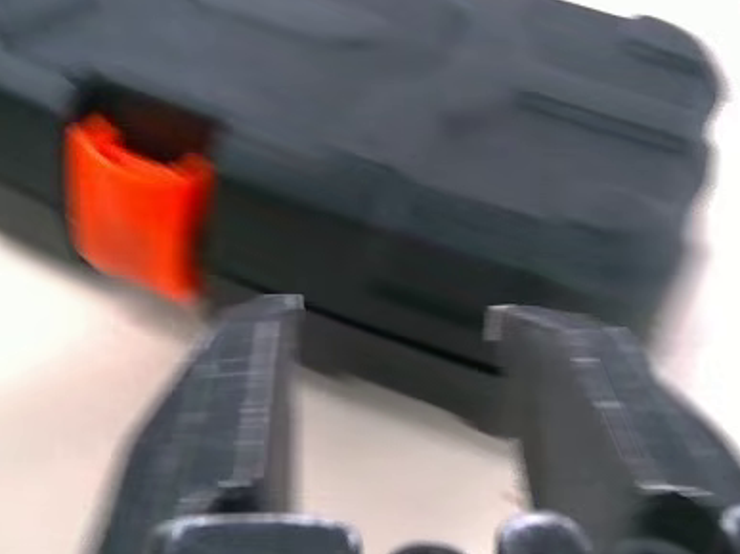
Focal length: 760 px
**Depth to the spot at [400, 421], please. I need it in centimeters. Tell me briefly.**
Depth: 18.0 centimetres.

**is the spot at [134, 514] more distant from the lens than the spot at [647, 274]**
no

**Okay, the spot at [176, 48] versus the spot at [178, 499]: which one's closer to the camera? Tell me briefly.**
The spot at [178, 499].

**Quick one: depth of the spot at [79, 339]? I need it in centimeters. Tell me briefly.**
Close to 18.6 centimetres.

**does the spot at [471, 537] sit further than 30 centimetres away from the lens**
no

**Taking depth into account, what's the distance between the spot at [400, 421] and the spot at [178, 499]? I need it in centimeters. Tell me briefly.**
Best guess: 11.7 centimetres.

